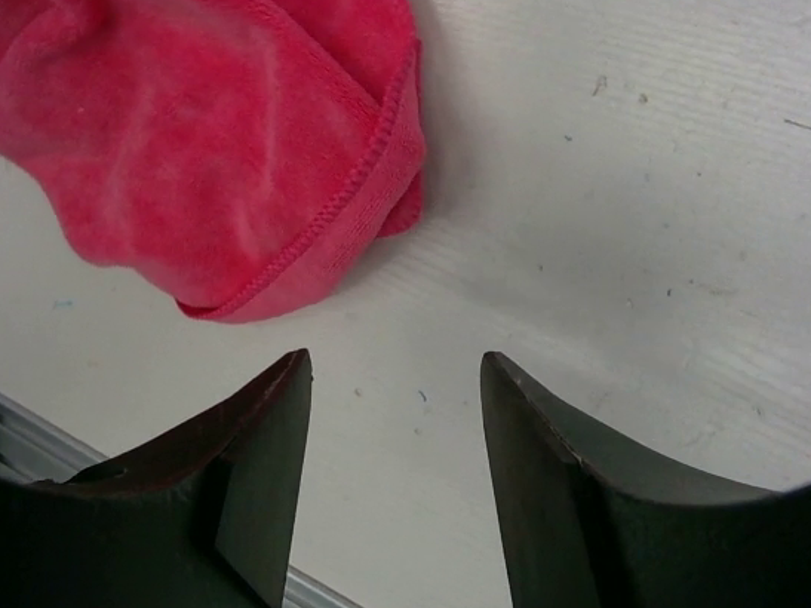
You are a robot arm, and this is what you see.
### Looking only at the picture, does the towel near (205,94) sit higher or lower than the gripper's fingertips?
higher

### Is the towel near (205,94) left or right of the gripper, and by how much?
left: 7.3 centimeters

